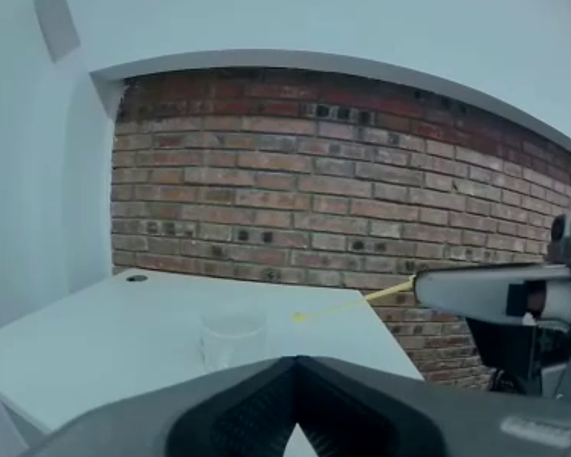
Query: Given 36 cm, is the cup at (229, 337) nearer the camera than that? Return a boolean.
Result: true
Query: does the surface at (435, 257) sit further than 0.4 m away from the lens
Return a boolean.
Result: true
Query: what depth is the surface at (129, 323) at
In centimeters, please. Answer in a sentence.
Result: The distance from the camera to the surface at (129, 323) is 38.8 cm.
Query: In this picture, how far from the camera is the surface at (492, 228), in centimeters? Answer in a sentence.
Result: The surface at (492, 228) sits 68.8 cm from the camera.
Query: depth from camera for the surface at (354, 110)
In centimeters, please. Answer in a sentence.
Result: From the lens, the surface at (354, 110) is about 67.1 cm away.
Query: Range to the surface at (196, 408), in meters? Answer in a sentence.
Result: From the lens, the surface at (196, 408) is about 0.052 m away.
